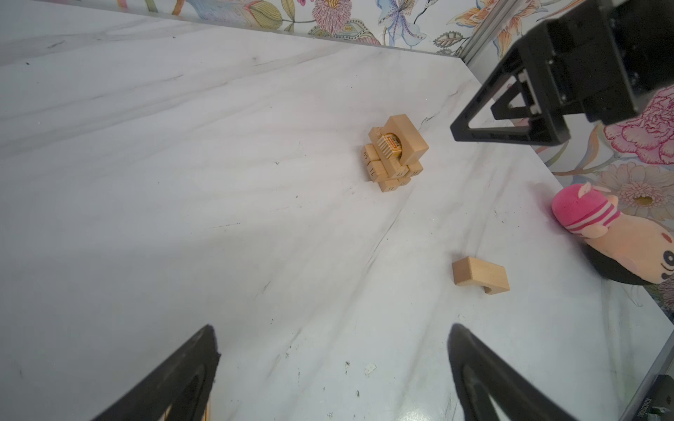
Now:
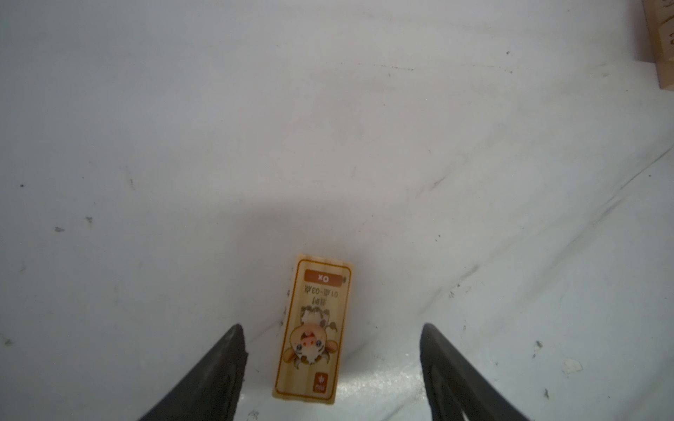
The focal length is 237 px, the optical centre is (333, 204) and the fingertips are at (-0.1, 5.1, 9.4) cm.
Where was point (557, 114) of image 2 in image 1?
[332, 221]
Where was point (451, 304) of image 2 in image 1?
[287, 361]
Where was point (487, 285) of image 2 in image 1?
[308, 339]
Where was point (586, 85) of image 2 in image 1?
[344, 201]
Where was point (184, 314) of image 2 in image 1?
out of view
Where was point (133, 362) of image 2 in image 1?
out of view
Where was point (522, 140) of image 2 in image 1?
[315, 242]
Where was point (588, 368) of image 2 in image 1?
[379, 365]
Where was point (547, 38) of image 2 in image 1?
[317, 182]
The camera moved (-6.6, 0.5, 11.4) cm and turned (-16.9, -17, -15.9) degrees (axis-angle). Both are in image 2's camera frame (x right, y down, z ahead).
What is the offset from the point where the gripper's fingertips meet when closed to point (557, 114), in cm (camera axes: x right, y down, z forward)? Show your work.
In image 1: (332, 221)
Lens distortion: small
Without the rotation = (332, 221) rotated by (16.9, 17, 15.9) degrees = (410, 159)
Parallax in x = 410 - 557 = -147 px
Pixels from centre = 410 - 333 = 77 px
Depth = (focal length × move right - pixels from centre × move ahead) / parallax = (237 × (-6.6) - 77 × 11.4) / (-147) = (-1564.2 - 877.8) / (-147) = -2442 / (-147) = 16.6 cm
Right of the camera ≈ 15.8 cm
Down from the camera ≈ -5.9 cm
From the fingertips = (right, down, depth) - fingertips = (15.8, -5.9, 16.6) - (-0.1, 5.1, 9.4) = (15.9, -11.0, 7.2) cm
Between the fingers? no
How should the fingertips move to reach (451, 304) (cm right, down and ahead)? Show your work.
In image 1: (287, 361)
Lens distortion: small
Without the rotation = (287, 361) rotated by (16.9, 17, 15.9) degrees = (333, 266)
Parallax in x = 333 - 451 = -118 px
Pixels from centre = 333 - 333 = 0 px
Depth = (focal length × move right - pixels from centre × move ahead) / parallax = (237 × (-6.6) - 0 × 11.4) / (-118) = (-1564.2 - 0) / (-118) = -1564.2 / (-118) = 13.3 cm
Right of the camera ≈ 6.7 cm
Down from the camera ≈ 5.2 cm
From the fingertips = (right, down, depth) - fingertips = (6.7, 5.2, 13.3) - (-0.1, 5.1, 9.4) = (6.8, 0.1, 3.9) cm
Between the fingers? no
